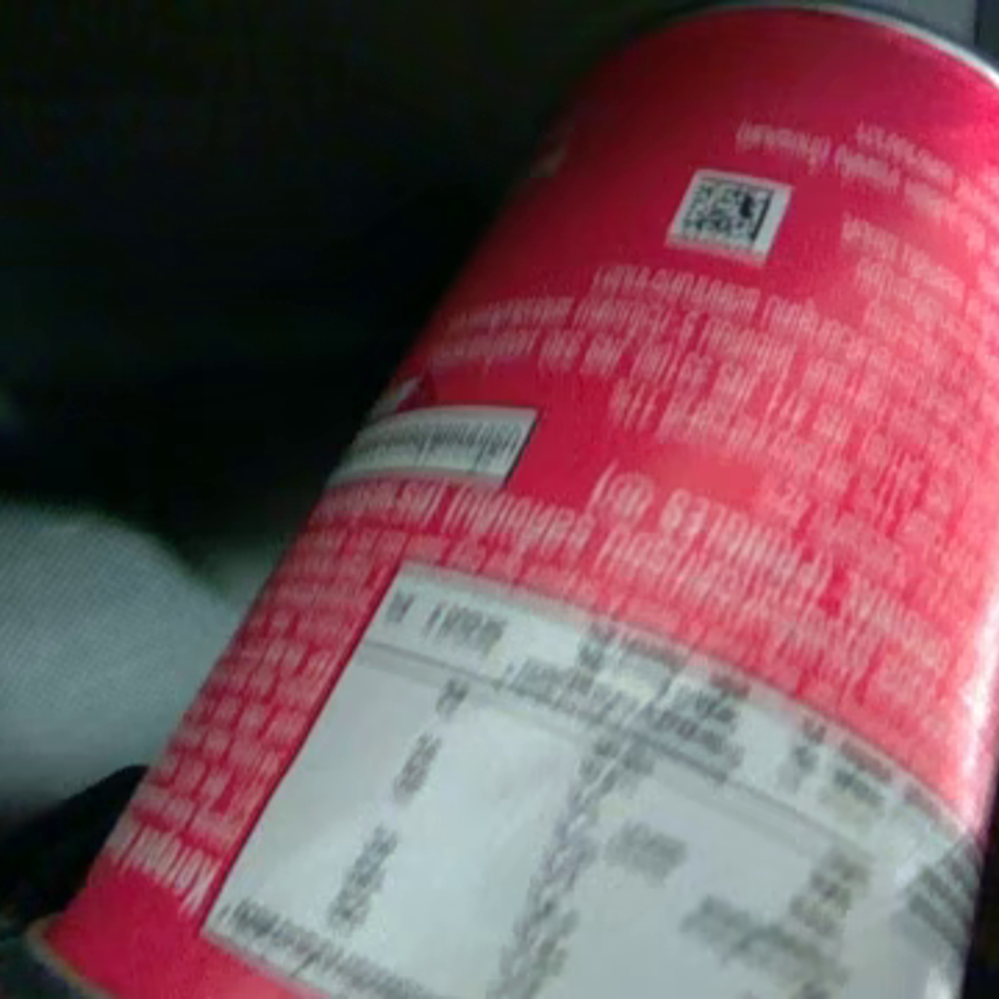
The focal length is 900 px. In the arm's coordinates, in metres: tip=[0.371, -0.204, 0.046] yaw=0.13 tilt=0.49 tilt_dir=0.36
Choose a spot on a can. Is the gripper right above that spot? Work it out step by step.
Can: pixel (581, 753)
Going straight down, the gripper lands at: (366, 606)
Gap right in the image ≈ -0.008 m (as if seen from straight overhead; perspective puts the point's pixel right of the landing spot)
Gap up in the image ≈ 0.026 m (as if seen from straight overhead; perspective puts the point's pixel below the landing spot)
Image right, in the arm's axes = (cos(yaw), sin(yaw)) = (cos(0.13), sin(0.13)) = (0.992, 0.130)
Image up, in the arm's axes = (-sin(yaw), cos(yaw)) = (-0.130, 0.992)
Move = gap right × image right + gap up × image up = -0.008 × (0.992, 0.130) + 0.026 × (-0.130, 0.992) = (-0.011, 0.025) m
Target = tip + move = (0.371, -0.204) + (-0.011, 0.025) = (0.360, -0.179) m
Distance to move = √((-0.011)² + 0.025²) = 0.027 m
Lined up (within 0.02 m)? 0.027 ≥ 0.02, so no
